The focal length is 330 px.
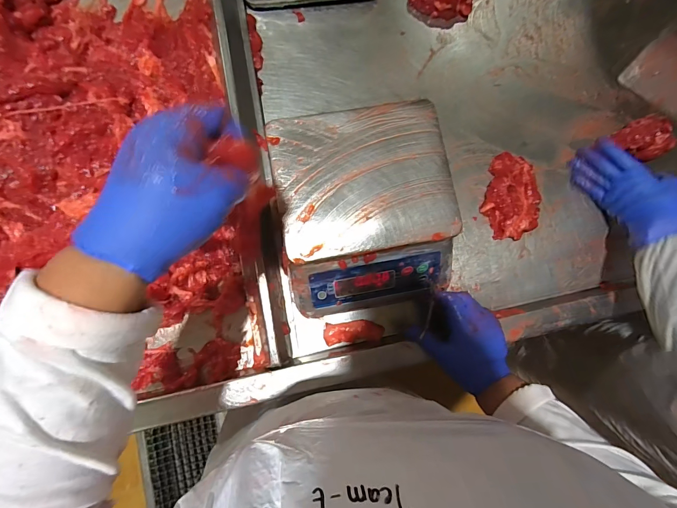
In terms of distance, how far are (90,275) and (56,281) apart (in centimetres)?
1.6

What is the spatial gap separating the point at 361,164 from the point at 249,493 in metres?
0.349

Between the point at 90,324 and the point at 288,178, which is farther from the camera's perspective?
the point at 288,178

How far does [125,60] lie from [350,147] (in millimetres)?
386

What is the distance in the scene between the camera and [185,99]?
0.509 metres

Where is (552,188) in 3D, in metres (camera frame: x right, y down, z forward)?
(0.356, -0.109, 0.549)

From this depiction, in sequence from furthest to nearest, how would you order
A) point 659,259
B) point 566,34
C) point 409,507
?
point 566,34, point 659,259, point 409,507

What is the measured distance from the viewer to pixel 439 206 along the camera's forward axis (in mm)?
417

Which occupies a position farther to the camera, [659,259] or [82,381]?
[659,259]

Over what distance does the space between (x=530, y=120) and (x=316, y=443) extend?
1.984 ft

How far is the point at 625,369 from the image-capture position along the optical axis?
1.790 ft

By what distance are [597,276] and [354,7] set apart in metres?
0.619

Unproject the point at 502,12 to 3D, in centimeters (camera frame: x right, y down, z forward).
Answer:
(30.4, -44.6, 61.1)

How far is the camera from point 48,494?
0.188 meters

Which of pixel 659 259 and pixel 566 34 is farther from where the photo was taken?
pixel 566 34

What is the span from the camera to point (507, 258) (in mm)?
540

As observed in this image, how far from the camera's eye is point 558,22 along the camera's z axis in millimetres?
616

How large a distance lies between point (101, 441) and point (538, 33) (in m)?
0.847

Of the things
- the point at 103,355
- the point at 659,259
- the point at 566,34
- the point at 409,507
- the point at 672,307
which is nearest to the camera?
the point at 409,507

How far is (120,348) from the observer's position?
8.24 inches

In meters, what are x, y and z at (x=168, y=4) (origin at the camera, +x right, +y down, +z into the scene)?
(-0.288, -0.422, 0.559)

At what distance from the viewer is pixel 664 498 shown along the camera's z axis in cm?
30.0

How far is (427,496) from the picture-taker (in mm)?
183
